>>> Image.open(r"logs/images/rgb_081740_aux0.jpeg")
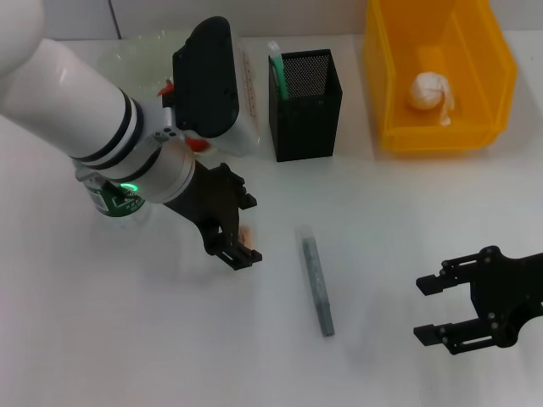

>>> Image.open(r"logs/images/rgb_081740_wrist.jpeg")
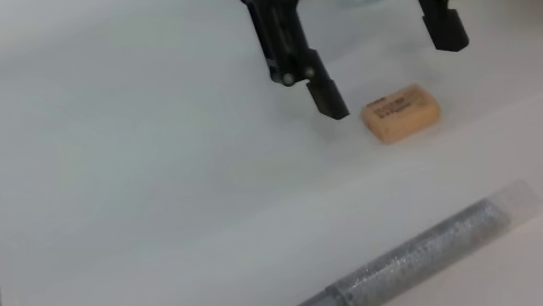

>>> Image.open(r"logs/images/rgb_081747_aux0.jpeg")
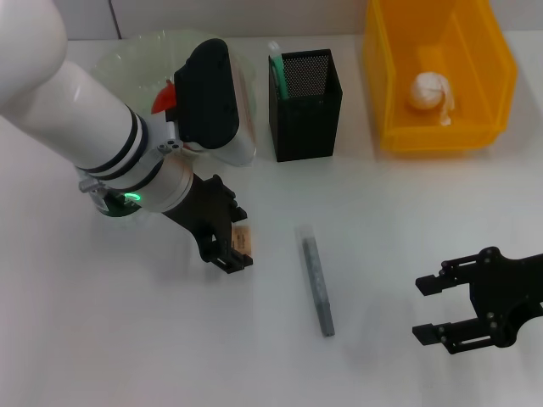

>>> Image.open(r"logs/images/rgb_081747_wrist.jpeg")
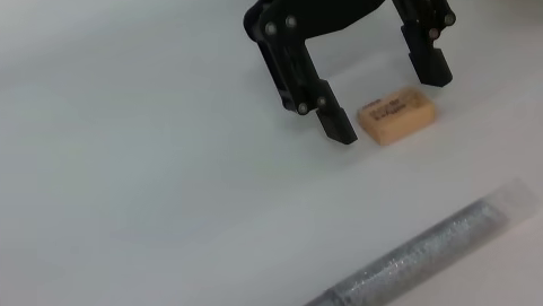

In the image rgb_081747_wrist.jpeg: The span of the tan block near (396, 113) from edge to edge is 2 centimeters.
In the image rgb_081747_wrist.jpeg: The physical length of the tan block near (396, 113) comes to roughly 3 centimeters.
